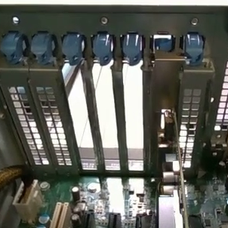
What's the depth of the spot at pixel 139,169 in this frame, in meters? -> 0.263 m.
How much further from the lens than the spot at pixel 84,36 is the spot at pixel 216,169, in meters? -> 0.058 m.
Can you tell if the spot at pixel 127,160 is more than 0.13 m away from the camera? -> Yes.
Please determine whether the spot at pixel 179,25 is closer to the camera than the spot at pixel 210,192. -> Yes.
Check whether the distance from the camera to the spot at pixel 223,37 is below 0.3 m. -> Yes.
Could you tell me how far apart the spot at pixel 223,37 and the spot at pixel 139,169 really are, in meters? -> 0.134 m.
